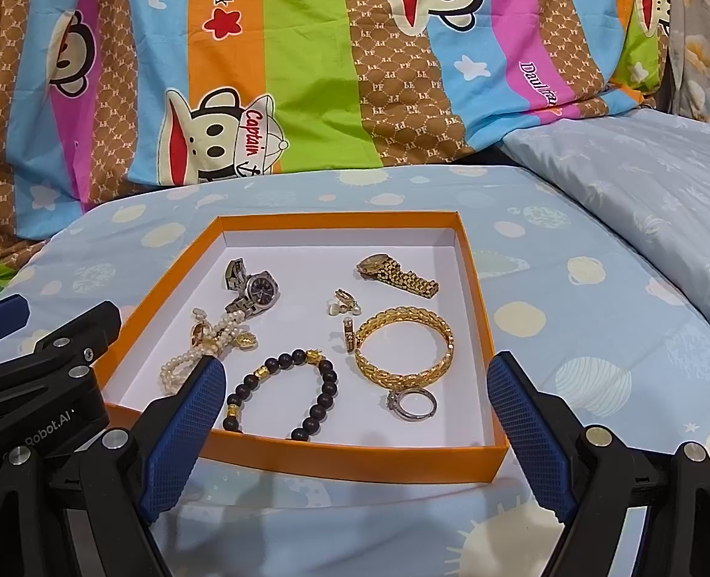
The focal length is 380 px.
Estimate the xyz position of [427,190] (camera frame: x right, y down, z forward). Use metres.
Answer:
(0.081, -0.109, 0.409)

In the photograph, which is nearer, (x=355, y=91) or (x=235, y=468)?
(x=235, y=468)

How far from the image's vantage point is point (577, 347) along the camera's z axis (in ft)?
0.660

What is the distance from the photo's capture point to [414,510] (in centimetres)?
13.9

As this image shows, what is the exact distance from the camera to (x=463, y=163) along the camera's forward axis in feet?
1.721

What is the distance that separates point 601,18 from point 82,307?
3.320 ft

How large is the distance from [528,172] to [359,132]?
260 mm

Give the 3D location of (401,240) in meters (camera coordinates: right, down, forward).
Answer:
(0.038, -0.039, 0.305)

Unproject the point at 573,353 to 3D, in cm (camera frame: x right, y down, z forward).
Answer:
(13.0, 4.1, 19.8)

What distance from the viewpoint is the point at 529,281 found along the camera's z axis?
26.0cm

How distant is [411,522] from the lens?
134 millimetres

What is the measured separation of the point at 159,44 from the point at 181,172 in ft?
0.758

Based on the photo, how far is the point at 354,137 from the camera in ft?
1.817

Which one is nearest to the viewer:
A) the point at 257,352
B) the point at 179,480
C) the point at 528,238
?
the point at 179,480

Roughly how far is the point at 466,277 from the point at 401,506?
6.10 inches

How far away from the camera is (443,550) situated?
0.122 meters

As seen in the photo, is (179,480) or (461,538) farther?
(461,538)

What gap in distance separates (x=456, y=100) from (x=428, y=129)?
0.090 m

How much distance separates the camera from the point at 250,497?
0.146 metres

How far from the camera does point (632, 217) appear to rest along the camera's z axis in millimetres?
274

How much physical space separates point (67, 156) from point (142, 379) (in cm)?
59.7

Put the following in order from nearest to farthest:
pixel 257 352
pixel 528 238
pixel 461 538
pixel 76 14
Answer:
pixel 461 538, pixel 257 352, pixel 528 238, pixel 76 14

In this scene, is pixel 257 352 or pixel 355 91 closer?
pixel 257 352
